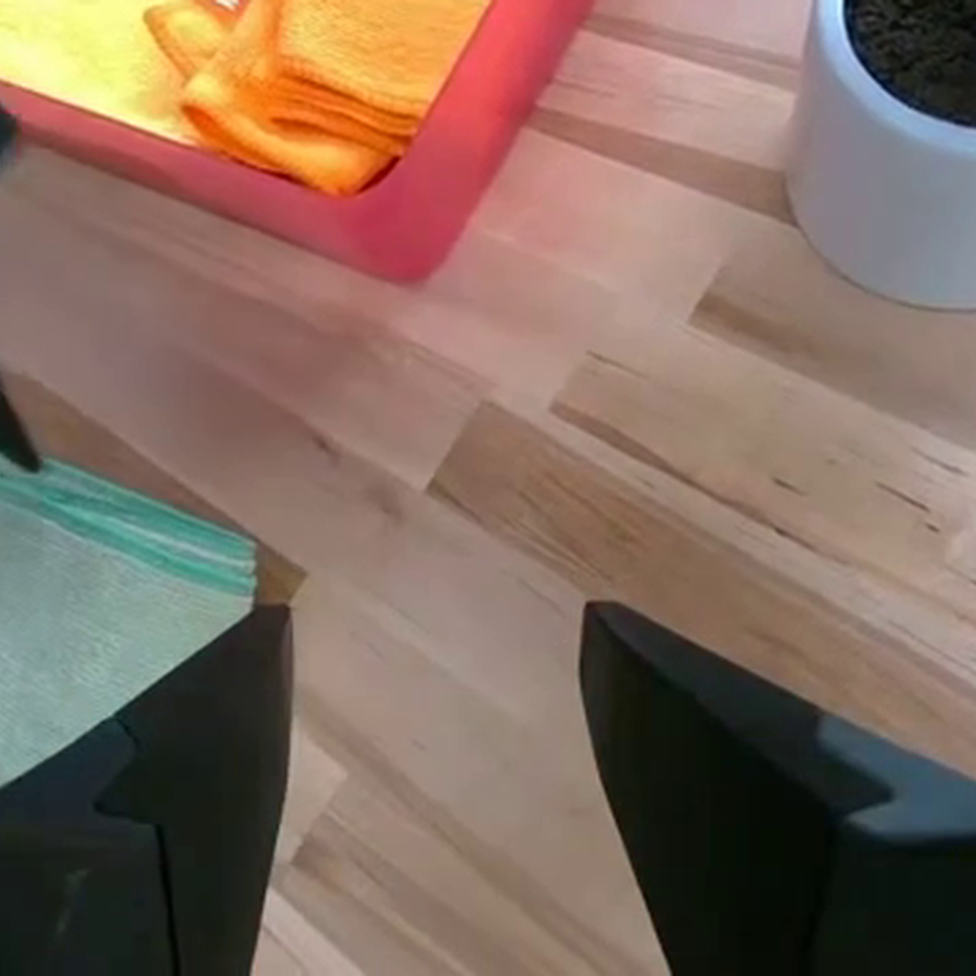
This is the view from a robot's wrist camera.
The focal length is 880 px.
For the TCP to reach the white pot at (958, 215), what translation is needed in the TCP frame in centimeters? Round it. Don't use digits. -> Right: fourteen centimetres / up: four centimetres / forward: thirteen centimetres
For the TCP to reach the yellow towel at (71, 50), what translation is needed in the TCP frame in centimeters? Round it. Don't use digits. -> Left: fourteen centimetres / up: ten centimetres / forward: thirty-two centimetres
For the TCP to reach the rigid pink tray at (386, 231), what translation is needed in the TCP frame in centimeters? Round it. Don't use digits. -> Left: zero centimetres / up: three centimetres / forward: twenty centimetres
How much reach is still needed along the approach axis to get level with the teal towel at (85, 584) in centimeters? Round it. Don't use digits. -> Twenty centimetres
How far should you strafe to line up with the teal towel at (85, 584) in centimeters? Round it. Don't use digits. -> Left: twelve centimetres
